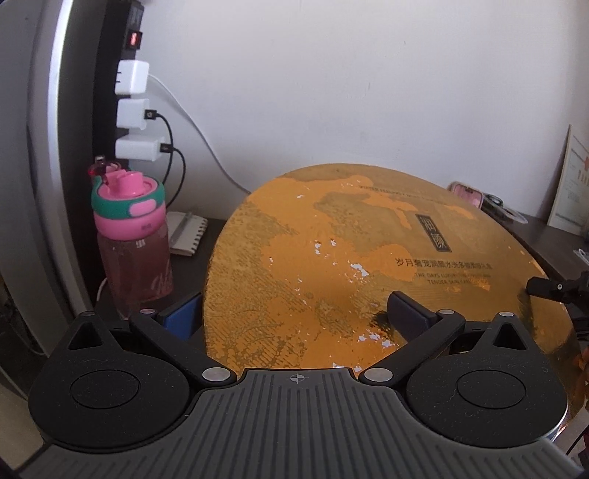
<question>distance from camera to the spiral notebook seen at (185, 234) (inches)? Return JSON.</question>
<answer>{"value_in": 16.2}</answer>
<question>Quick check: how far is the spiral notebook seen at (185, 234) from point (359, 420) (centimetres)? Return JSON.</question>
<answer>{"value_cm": 41.7}</answer>
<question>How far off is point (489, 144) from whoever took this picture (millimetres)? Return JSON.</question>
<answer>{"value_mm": 486}</answer>
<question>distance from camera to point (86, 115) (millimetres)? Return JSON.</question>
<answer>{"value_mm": 258}</answer>
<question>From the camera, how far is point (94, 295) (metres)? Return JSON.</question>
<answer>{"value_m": 0.332}</answer>
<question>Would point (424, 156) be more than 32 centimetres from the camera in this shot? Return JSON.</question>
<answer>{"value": true}</answer>
